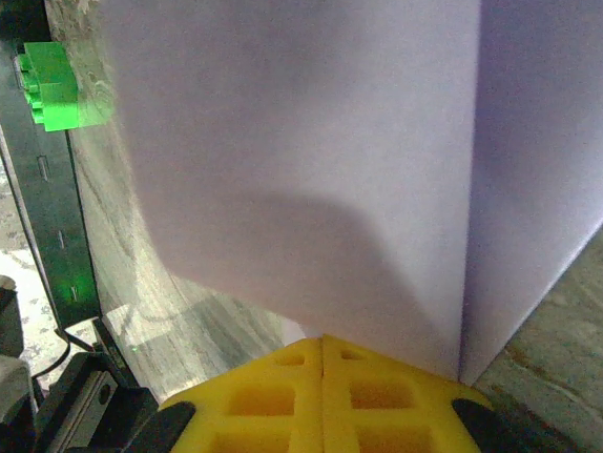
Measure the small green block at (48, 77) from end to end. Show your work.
Actual size ~ 5.5 cm
Opposite edges: (41, 42), (59, 130)
Size in the image = sqrt((59 - 41)**2 + (130 - 42)**2) = 90 px
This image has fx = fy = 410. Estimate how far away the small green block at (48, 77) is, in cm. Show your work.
Depth = focal length * actual size / size in the image = 410 * 5.5 / 90 = 25.1 cm
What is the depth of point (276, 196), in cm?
9.5
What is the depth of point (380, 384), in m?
0.071
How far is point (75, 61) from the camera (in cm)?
23.4
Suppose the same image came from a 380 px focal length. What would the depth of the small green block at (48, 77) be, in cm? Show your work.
Depth = focal length * actual size / size in the image = 380 * 5.5 / 90 = 23.2 cm
